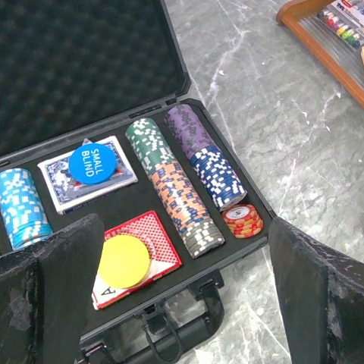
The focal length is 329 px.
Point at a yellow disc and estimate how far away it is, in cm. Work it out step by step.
Position in the image: (123, 261)
Edges: (119, 288), (131, 236)
Size in the image = √((131 - 119)² + (288 - 236)²) = 53 px
Physical size ≈ 4.9 cm
Depth = focal length × physical size / size in the image = 329 × 4.9 / 53 = 30.4 cm
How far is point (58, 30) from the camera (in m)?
0.378
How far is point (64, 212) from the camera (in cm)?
34.4
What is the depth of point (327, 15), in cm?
57.2
